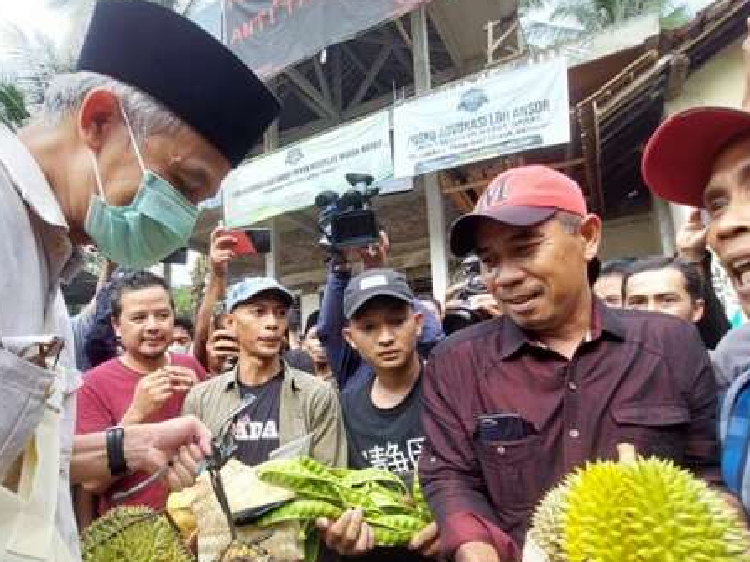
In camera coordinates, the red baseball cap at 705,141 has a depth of 87.0 centimetres.
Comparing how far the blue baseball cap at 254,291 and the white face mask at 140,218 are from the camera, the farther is the blue baseball cap.
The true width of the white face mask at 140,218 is 16.3 centimetres.
